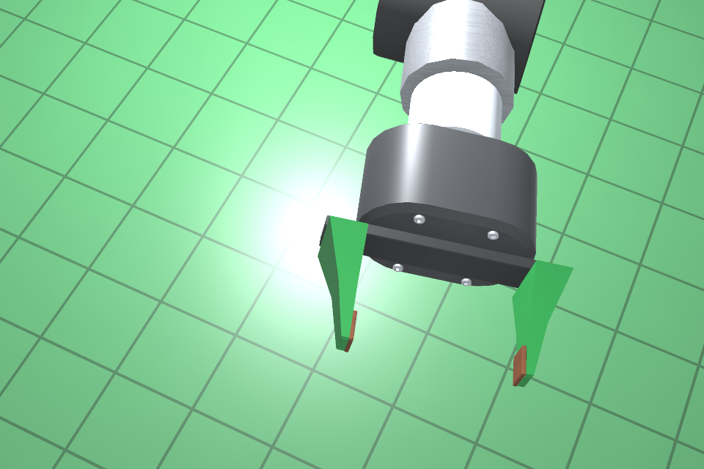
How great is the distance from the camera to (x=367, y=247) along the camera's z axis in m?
0.442

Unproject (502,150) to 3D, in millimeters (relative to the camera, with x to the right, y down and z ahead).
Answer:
(70, -39, 452)

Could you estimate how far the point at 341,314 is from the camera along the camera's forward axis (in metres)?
0.410

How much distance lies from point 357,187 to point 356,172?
1.2cm

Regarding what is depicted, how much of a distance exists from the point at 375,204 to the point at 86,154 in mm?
270

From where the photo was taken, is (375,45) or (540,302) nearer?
(540,302)

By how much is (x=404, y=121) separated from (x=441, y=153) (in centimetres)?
21.1

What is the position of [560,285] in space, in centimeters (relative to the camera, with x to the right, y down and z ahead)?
(9.3, 2.3, 43.2)

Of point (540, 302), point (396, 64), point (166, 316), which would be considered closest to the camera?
point (540, 302)

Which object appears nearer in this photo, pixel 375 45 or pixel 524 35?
pixel 524 35

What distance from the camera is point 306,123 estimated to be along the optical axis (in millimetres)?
647

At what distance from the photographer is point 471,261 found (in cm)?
44.1

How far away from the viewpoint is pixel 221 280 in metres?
0.584

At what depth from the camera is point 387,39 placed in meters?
0.526

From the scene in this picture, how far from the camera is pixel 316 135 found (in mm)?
642

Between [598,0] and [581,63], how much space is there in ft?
0.210

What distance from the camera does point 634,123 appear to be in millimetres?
656

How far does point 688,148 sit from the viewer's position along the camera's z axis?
64.6 centimetres

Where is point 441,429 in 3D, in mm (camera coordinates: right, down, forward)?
(50, 109, 541)

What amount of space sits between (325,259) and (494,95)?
0.408ft

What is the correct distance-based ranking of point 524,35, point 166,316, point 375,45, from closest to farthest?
point 524,35 → point 375,45 → point 166,316

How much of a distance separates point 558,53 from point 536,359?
13.06 inches

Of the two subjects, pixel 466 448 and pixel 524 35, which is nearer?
pixel 524 35
